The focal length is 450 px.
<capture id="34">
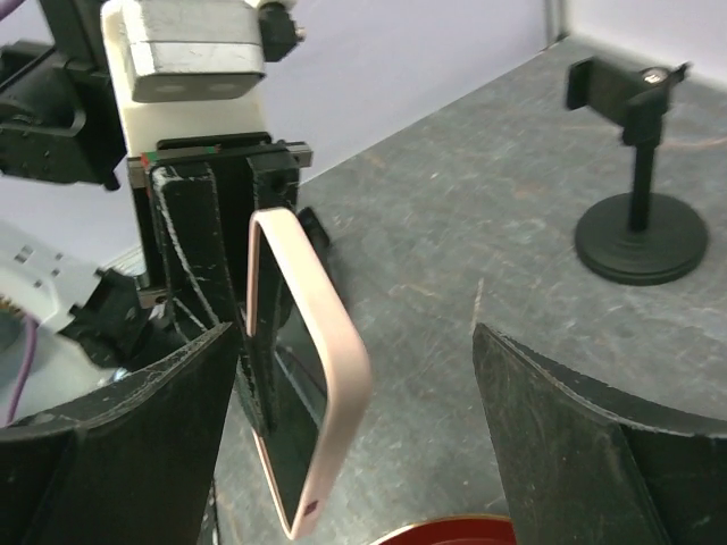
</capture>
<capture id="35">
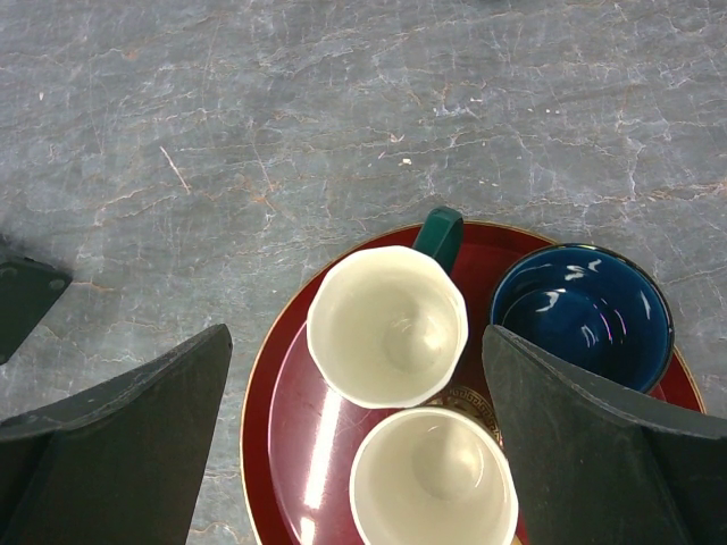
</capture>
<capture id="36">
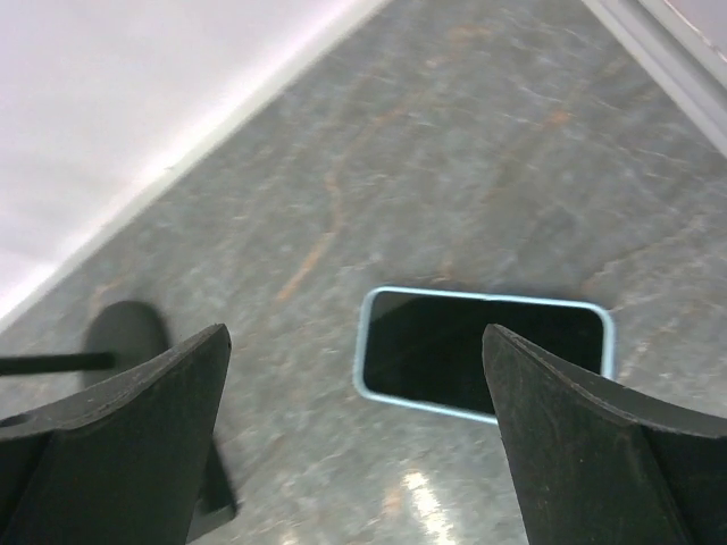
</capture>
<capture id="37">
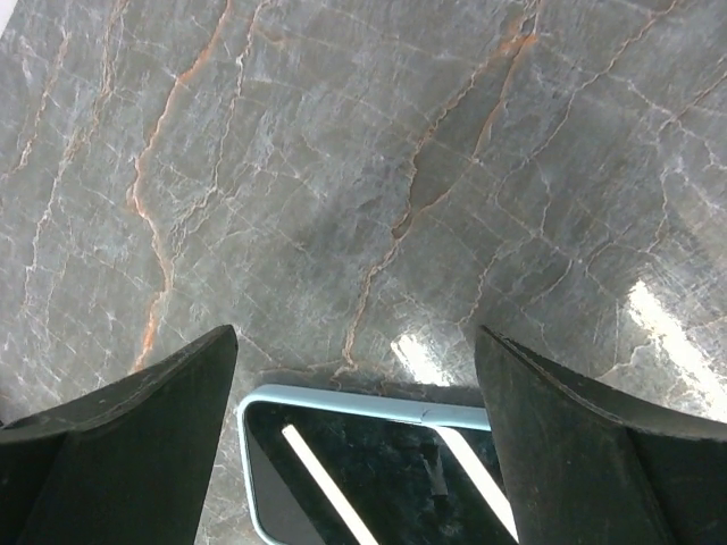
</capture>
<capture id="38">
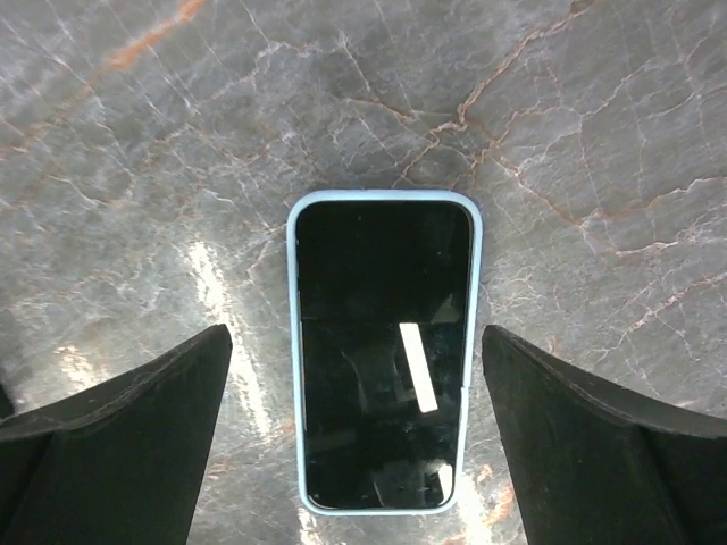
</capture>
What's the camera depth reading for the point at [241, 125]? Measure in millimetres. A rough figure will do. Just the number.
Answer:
172
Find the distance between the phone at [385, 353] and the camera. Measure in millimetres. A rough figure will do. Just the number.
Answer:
185
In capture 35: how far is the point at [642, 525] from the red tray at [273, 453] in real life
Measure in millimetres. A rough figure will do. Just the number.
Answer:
307
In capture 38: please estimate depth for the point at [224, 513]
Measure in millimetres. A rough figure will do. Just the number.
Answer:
224
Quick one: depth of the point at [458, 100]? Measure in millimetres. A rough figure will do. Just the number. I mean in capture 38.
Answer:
169
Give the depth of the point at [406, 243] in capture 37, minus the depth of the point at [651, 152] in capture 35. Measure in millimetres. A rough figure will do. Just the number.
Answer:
-165
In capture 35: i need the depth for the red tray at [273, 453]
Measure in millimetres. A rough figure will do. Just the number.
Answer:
337
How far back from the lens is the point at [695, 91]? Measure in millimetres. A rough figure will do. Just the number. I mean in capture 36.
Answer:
249
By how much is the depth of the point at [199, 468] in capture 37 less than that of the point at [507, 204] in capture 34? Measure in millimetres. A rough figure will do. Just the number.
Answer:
413
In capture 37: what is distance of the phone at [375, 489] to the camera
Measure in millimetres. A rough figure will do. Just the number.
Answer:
171
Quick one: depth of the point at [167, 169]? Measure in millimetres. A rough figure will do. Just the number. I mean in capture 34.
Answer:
170
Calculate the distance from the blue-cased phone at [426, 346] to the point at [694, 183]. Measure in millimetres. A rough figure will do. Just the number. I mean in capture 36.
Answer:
177
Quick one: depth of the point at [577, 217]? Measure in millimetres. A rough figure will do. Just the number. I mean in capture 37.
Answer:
134
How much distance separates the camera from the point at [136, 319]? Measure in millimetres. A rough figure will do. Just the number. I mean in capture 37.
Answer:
216
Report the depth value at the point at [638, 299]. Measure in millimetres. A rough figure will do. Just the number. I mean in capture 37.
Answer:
132
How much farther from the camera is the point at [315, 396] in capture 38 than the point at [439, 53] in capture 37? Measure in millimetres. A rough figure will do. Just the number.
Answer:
52
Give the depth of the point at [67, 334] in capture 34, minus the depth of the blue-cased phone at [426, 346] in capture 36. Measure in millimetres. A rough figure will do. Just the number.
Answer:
152
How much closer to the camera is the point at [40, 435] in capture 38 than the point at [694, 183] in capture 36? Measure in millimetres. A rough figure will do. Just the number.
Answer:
177
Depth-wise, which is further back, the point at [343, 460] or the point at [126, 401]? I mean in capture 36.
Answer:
point at [343, 460]
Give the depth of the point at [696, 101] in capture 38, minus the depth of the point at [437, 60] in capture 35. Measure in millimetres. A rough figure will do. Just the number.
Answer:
-217
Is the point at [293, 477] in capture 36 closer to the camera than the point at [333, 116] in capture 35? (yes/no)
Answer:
yes
